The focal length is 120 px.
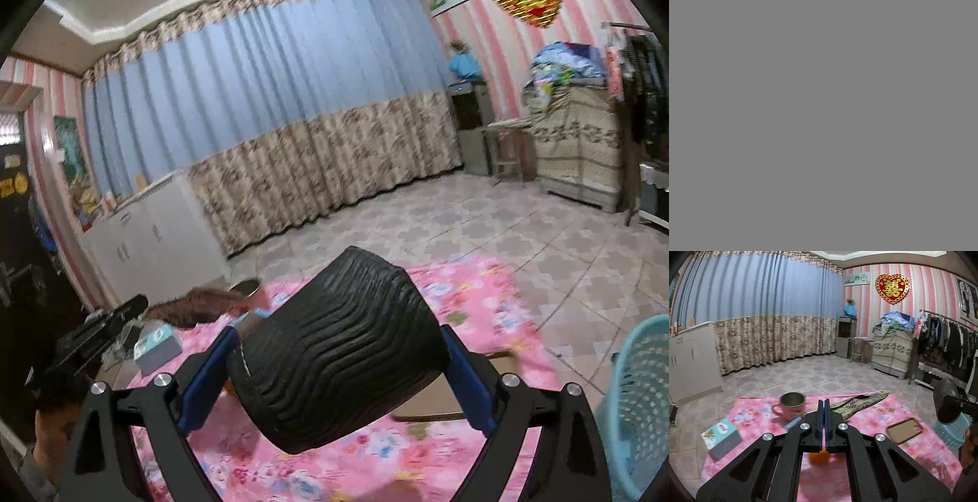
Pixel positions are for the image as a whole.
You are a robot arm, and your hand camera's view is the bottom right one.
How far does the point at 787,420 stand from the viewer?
0.333 metres

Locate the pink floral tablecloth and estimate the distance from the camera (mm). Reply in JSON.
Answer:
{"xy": [871, 421], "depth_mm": 343}

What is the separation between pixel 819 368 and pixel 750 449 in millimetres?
2072

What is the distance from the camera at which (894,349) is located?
181.2 cm

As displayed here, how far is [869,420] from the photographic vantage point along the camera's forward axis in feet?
1.139

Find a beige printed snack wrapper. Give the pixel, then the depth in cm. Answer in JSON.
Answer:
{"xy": [862, 403], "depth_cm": 14.2}

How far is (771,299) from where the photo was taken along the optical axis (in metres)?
1.725

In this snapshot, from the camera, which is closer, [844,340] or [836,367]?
[836,367]

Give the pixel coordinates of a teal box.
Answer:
(721,436)

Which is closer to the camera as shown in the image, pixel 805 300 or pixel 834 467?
pixel 834 467

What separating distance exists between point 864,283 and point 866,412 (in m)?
3.114

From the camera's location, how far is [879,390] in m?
1.472

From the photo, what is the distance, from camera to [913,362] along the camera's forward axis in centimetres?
175.3

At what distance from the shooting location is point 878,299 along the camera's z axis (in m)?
2.120

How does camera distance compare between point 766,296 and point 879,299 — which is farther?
point 879,299

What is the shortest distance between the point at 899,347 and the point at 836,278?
2.410 m

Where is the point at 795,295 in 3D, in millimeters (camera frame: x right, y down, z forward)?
(-573, -1596, 2002)

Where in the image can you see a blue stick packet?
[792, 424]

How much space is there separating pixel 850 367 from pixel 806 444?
2.285 m

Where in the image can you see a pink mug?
(790, 405)

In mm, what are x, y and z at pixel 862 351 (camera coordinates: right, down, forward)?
(906, -522, 2615)

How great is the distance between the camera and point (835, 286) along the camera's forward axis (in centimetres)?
251.9

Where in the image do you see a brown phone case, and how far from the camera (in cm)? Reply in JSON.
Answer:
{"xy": [904, 429], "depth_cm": 28.6}
